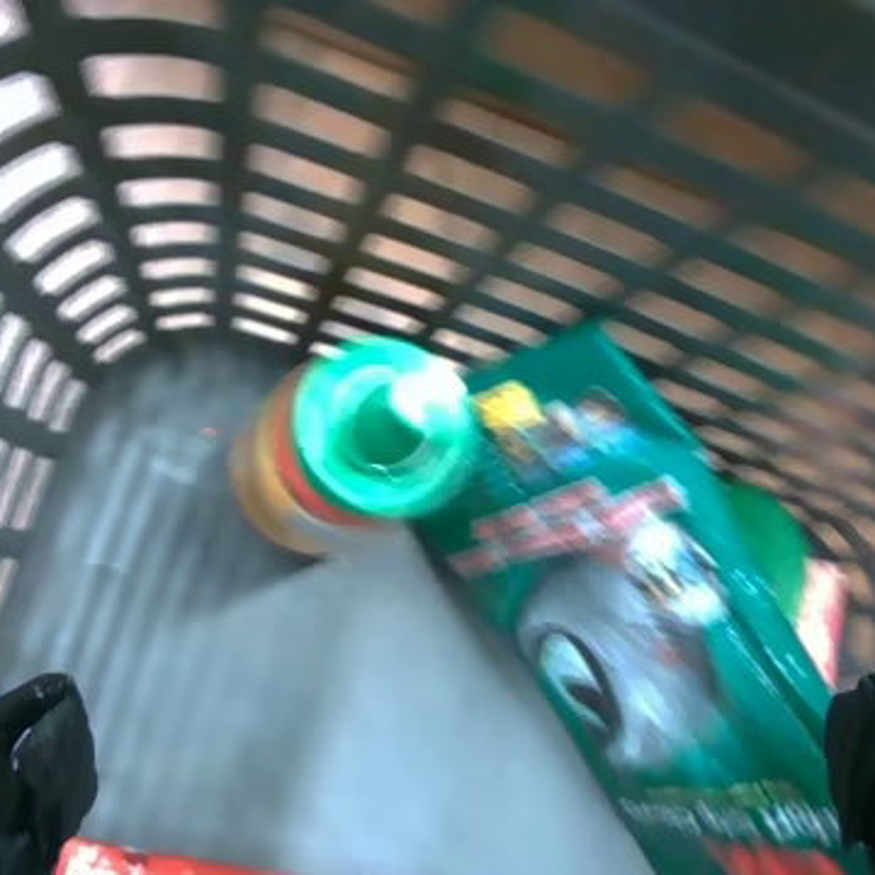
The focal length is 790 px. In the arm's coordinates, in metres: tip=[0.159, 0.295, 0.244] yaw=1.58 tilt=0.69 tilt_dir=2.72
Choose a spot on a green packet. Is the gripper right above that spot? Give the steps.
Green packet: pixel (584, 535)
Spot straight below the gripper: (279, 610)
Gap right in the picture ≈ 0.093 m
Gap up in the picture ≈ 0.028 m
Picture right, in the arm's axes = (cos(yaw), sin(yaw)) = (cos(1.58), sin(1.58)) = (-0.009, 1.000)
Picture up, in the arm's axes = (-sin(yaw), cos(yaw)) = (-1.000, -0.009)
Move = gap right * picture right + gap up * picture up = 0.093 * (-0.009, 1.000) + 0.028 * (-1.000, -0.009) = (-0.029, 0.093) m
Goal = tip + move = (0.159, 0.295) + (-0.029, 0.093) = (0.130, 0.388) m
Distance to move = sqrt((-0.029)^2 + 0.093^2) = 0.097 m
Lined up (within 0.02 m)? 0.097 >= 0.02, so no
